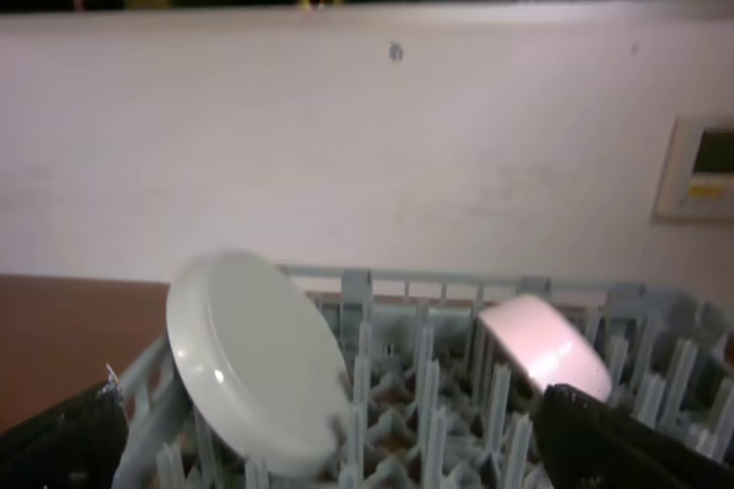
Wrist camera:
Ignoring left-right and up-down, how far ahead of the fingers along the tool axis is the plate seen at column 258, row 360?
0.161 metres

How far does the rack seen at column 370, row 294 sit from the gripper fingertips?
0.387 metres

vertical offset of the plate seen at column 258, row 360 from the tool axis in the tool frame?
down: 0.120 metres

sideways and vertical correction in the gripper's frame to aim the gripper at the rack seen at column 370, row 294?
right: 0.038 metres and down: 0.178 metres

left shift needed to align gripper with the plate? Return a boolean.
true

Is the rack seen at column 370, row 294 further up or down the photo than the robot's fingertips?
up

